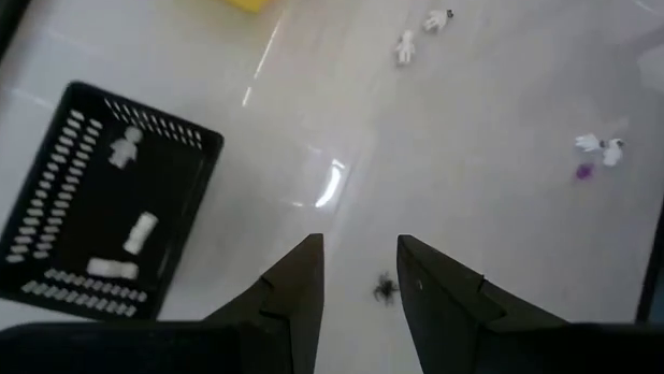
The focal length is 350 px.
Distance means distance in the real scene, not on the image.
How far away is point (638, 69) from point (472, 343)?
55.8 centimetres

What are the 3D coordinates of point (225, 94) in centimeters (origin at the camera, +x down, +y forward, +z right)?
(-8.6, 31.9, -9.8)

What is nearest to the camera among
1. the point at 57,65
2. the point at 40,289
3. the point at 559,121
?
the point at 40,289

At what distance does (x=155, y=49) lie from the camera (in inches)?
12.04

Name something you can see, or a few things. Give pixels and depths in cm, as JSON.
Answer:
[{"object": "black basket", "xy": [102, 202], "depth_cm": 28.6}, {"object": "black spider", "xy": [386, 288], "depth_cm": 35.0}]

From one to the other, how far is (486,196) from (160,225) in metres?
0.329

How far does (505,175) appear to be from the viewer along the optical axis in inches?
15.31

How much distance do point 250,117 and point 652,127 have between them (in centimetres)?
50.4

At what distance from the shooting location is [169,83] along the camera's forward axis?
12.12 inches

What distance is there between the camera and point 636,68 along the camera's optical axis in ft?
1.446

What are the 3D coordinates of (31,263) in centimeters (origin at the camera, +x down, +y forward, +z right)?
(5.7, 25.5, -22.3)

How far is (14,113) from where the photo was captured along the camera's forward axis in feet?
0.914

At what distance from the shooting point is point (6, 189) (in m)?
0.276

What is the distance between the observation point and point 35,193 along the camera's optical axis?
0.786 feet

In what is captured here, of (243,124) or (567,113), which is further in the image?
(567,113)

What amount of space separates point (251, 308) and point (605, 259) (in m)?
0.506

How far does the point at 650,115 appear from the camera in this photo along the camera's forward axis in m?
0.445

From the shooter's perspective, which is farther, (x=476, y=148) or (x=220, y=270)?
(x=476, y=148)
